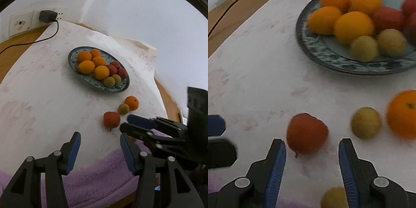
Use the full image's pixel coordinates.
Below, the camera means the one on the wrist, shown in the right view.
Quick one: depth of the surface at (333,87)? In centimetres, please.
About 18.2 centimetres.
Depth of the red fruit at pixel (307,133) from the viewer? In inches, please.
Looks like 5.6 inches.
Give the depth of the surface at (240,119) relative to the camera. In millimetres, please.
200 millimetres from the camera.
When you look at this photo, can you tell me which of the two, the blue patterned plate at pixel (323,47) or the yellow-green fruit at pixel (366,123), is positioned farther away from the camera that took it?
The blue patterned plate is the farther one.
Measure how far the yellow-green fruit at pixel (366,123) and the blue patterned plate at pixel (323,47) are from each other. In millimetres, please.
The distance is about 104 millimetres.
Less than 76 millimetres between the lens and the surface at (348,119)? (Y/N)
N
